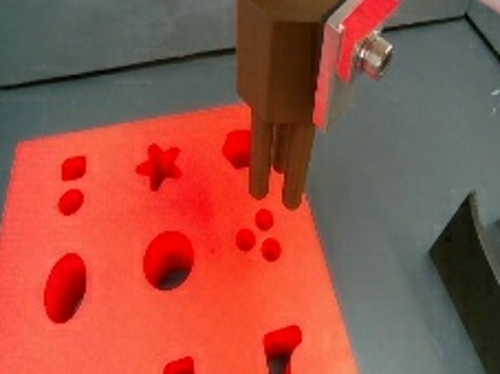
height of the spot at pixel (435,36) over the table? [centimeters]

0.0 cm

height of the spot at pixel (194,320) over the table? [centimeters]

5.0 cm

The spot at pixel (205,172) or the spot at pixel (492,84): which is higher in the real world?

the spot at pixel (205,172)

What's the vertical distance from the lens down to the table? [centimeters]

28.5 cm

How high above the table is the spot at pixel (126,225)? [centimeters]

5.0 cm

